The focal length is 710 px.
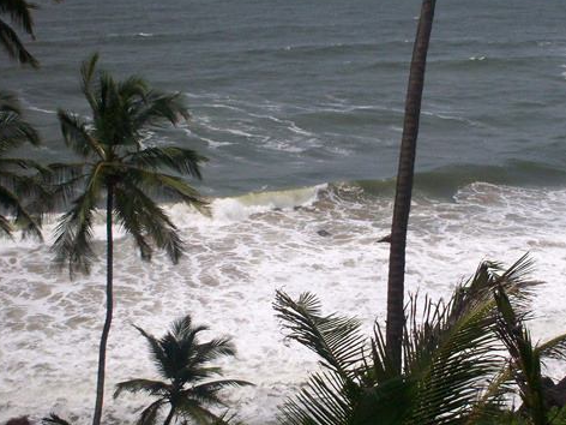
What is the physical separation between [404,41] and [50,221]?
43.0 meters

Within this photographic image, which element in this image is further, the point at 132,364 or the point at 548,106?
the point at 548,106

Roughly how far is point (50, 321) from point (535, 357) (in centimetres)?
1762

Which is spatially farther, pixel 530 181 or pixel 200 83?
pixel 200 83

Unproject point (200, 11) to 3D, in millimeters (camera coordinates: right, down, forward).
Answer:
(-9160, -22669, 79881)

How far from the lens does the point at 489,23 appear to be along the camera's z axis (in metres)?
73.5

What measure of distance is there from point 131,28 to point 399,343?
212 ft

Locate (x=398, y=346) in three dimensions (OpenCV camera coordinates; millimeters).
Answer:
(865, 993, 5243)

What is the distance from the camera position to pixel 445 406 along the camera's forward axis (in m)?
4.66

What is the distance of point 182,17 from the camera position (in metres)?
74.7

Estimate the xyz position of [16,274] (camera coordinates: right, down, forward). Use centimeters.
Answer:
(-795, 182, 2230)

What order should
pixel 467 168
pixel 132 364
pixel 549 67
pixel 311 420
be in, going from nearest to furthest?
1. pixel 311 420
2. pixel 132 364
3. pixel 467 168
4. pixel 549 67

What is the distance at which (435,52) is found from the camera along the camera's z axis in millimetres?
57371

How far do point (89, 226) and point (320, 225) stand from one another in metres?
12.3

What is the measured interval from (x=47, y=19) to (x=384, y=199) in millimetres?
54751

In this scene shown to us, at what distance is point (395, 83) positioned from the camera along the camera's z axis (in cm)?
4623

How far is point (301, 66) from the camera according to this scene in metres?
51.5

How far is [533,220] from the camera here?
24.8 metres

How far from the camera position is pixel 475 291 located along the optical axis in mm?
5717

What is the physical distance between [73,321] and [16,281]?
3.28 meters

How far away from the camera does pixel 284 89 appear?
45.2 m

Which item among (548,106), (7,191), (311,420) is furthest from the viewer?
(548,106)

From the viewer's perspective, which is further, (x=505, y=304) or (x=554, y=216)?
(x=554, y=216)
